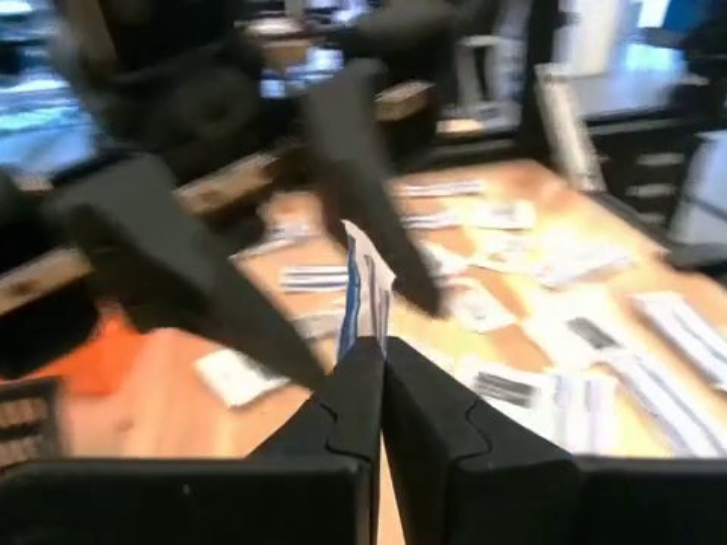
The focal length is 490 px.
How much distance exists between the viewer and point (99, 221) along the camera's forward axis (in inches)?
4.83

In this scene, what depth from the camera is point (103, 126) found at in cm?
14.8

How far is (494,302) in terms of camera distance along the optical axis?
372 millimetres

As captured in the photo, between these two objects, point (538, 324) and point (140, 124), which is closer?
point (140, 124)

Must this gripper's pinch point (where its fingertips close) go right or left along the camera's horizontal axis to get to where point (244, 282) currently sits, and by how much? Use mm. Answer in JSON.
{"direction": "left", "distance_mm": 34}

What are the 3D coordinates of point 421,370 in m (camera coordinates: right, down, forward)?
(0.010, 0.017, 0.088)

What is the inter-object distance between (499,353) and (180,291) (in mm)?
249

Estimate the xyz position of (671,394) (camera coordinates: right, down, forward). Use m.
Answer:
(0.175, 0.070, 0.286)

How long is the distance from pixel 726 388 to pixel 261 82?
0.992 ft

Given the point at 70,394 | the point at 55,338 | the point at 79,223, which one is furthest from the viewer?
the point at 70,394

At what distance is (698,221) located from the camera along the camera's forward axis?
2.054 m

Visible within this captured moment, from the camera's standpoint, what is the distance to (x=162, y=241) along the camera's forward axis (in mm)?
122

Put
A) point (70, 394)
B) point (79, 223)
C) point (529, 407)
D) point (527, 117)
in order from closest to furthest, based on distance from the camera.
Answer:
point (79, 223), point (529, 407), point (70, 394), point (527, 117)

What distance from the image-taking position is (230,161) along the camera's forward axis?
163mm

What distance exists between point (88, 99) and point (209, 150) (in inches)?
1.55

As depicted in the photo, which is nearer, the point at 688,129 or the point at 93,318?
the point at 93,318

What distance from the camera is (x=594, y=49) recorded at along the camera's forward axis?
3680 millimetres

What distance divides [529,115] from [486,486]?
60.0 cm

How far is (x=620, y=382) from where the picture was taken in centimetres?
29.7

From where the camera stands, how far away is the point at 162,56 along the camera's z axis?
0.152m

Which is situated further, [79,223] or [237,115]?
[237,115]

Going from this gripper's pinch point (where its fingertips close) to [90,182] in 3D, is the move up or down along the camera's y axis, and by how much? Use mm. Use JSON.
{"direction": "up", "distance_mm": 44}

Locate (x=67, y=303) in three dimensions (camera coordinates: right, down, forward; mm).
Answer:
(-90, 9, 144)

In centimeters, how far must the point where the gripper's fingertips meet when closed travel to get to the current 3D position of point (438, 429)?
4.4

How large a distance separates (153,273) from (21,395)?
18.3cm

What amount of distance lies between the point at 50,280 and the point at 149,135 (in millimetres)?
54

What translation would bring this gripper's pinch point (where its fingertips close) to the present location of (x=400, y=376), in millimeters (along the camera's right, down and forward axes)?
(2, -2, -25)
